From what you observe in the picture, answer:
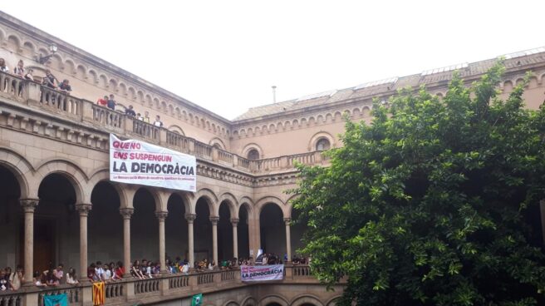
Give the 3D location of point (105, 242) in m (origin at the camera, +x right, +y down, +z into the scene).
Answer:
(-6.77, 3.61, 21.52)

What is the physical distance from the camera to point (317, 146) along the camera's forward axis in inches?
1265

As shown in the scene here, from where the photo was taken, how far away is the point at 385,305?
15.8 meters

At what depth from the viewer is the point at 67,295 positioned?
15.8m

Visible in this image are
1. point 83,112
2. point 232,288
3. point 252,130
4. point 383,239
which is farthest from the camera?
point 252,130

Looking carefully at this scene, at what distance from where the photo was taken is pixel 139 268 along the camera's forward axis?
66.1 feet

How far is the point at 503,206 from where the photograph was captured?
49.1 ft

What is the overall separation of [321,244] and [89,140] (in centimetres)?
813

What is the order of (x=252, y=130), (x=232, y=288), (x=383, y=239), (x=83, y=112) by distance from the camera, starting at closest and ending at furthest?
1. (x=383, y=239)
2. (x=83, y=112)
3. (x=232, y=288)
4. (x=252, y=130)

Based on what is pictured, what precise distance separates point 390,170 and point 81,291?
10003 millimetres

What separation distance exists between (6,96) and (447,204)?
12.4 metres

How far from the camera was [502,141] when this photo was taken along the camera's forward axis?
14.7 metres

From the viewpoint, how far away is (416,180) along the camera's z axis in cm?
1584

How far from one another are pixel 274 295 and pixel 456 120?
14949 mm

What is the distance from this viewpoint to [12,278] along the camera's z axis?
620 inches

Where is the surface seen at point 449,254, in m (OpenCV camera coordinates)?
(4.51, 2.59, 13.53)

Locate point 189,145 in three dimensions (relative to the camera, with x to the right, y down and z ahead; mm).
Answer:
(-3516, -336, 22625)

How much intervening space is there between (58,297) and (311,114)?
65.1 feet

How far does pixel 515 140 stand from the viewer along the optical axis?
579 inches

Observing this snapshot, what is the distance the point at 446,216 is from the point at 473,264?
4.58 feet

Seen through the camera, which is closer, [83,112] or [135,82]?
[83,112]

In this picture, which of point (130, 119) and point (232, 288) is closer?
point (130, 119)

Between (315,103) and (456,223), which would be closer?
(456,223)
